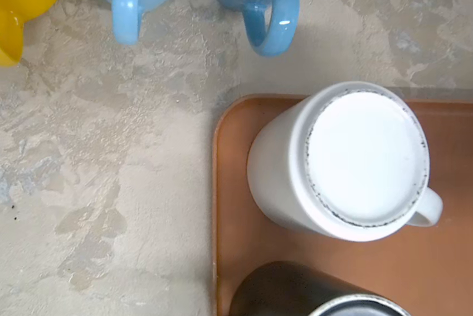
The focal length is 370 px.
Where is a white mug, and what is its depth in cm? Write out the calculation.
Location: (336, 171)
Opposite edges: (319, 92), (357, 240)
Apparent size = sqrt((357 - 319)^2 + (240 - 92)^2) = 153 px
Actual size ≈ 7.8 cm
Depth = focal length * actual size / apparent size = 370 * 7.8 / 153 = 18.9 cm
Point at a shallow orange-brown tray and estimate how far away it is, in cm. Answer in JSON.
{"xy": [456, 271], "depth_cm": 29.0}
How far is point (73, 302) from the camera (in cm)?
26.0
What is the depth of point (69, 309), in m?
0.260
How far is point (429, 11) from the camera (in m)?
0.306
